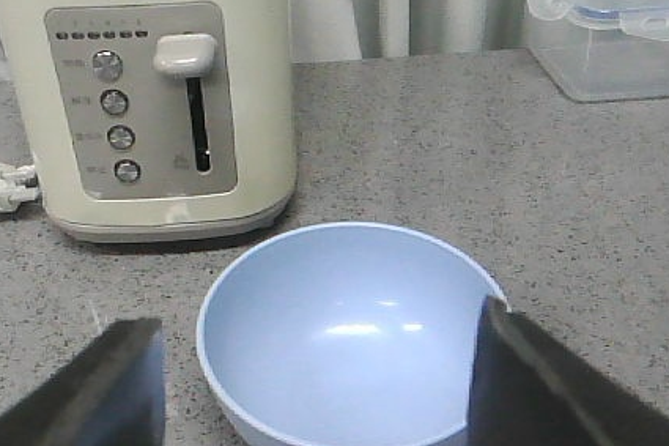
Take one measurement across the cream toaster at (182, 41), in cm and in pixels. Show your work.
True size ≈ 14.1 cm
Endpoints: (4, 50), (289, 37)
Size in pixels = sqrt((289 - 4)^2 + (50 - 37)^2) = 285 px
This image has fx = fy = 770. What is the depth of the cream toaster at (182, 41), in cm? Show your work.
Distance from the camera = focal length * true size / size in pixels = 770 * 14.1 / 285 = 38.1 cm
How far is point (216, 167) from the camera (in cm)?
41.7
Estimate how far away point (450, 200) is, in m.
0.49
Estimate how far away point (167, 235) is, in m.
0.44
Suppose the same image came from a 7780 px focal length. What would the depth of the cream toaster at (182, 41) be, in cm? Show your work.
Distance from the camera = focal length * true size / size in pixels = 7780 * 14.1 / 285 = 384.9 cm
